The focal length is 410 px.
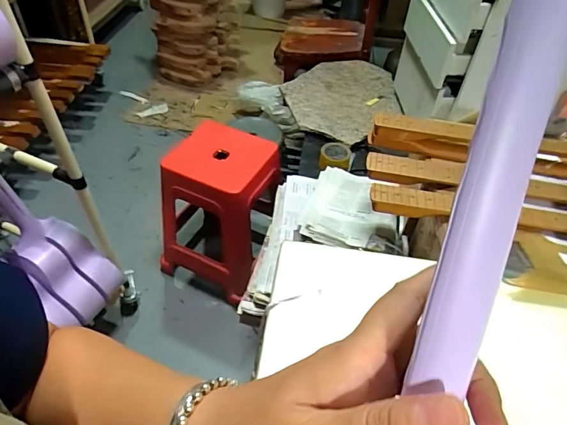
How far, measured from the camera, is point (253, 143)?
1254 millimetres

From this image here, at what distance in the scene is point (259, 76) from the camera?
256.9 centimetres

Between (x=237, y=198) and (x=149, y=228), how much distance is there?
66.8cm

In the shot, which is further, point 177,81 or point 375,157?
point 177,81

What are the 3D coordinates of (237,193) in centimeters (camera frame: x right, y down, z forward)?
(-12.6, -5.2, 113.9)

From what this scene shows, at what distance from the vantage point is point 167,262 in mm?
1451

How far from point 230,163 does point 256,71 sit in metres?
1.539

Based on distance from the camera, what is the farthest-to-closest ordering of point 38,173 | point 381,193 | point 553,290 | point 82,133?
point 82,133
point 38,173
point 381,193
point 553,290

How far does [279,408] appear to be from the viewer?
6.27 inches

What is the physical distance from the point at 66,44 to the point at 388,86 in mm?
1750

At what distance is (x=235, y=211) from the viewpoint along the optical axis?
1178 millimetres

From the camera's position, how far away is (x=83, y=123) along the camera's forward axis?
7.000 ft

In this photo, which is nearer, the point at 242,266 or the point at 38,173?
the point at 242,266

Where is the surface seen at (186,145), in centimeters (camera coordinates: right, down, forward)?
(-29.5, -20.2, 124.8)

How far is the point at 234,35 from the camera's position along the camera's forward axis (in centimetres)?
239.4

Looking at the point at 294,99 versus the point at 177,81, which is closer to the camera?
the point at 294,99

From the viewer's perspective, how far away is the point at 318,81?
1552 millimetres

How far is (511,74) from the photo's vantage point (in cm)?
13.1

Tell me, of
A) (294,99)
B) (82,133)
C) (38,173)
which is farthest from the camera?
(82,133)

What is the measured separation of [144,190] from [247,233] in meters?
0.835

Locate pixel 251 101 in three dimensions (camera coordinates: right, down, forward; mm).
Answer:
(-157, -538, 2003)

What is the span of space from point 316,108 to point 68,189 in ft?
3.672

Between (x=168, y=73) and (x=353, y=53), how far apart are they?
1.232m
